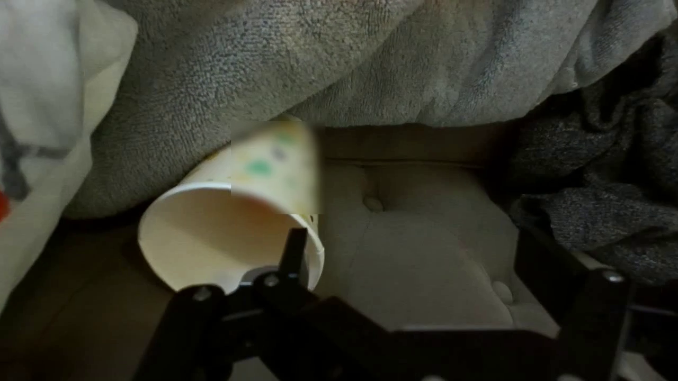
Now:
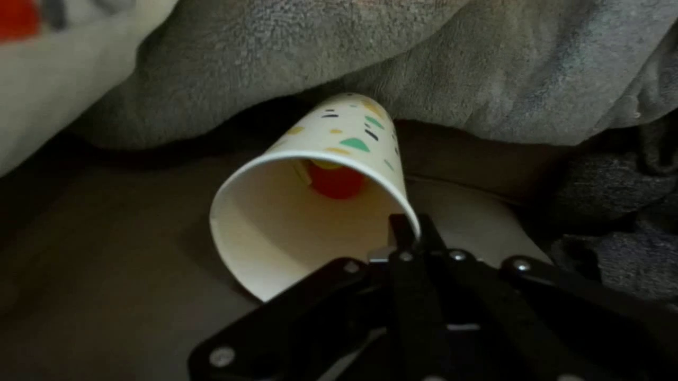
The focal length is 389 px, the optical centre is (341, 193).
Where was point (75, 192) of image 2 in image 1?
[60, 264]
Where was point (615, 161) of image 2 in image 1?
[561, 123]
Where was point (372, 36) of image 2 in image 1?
[313, 72]
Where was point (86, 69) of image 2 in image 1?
[53, 206]
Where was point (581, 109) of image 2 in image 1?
[522, 89]
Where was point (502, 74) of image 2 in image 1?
[445, 70]
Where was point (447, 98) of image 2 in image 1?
[396, 103]
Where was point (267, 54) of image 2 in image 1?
[215, 113]
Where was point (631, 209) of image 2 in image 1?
[578, 165]
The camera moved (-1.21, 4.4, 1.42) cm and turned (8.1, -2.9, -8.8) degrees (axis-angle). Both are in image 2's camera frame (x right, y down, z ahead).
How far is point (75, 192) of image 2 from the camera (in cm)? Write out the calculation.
Match in image 1: (60, 264)
Lens distortion: small
Corrected for the turn = (60, 264) rotated by (-8.1, 2.9, 8.8) degrees = (70, 276)
Disparity in y = 276 - 192 = 84 px
Pixels from centre = 276 - 193 = 83 px
Depth = (focal length × move down - pixels from centre × move ahead) / disparity = (389 × 4.4 - 83 × 1.42) / 84 = (1711.6 - 117.86) / 84 = 1593.74 / 84 = 19.0 cm
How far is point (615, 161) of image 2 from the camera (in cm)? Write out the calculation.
Match in image 1: (561, 123)
Lens distortion: small
Corrected for the turn = (561, 123) rotated by (-8.1, 2.9, 8.8) degrees = (590, 214)
Disparity in y = 214 - 161 = 53 px
Pixels from centre = 214 - 193 = 21 px
Depth = (focal length × move down - pixels from centre × move ahead) / disparity = (389 × 4.4 - 21 × 1.42) / 53 = (1711.6 - 29.82) / 53 = 1681.78 / 53 = 31.7 cm
